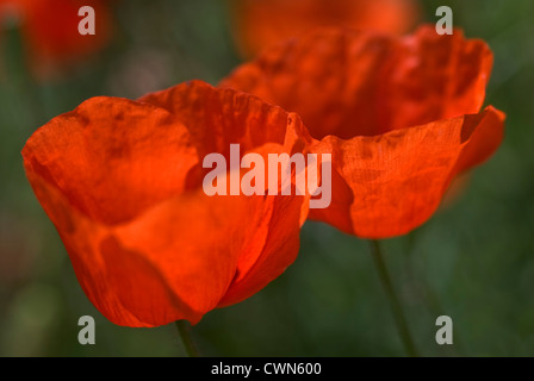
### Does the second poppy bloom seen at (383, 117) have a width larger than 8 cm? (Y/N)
N

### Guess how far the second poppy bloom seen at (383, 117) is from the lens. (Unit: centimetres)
approx. 32.3 cm

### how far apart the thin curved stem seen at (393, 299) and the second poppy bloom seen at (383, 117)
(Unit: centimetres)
approx. 6.0 cm

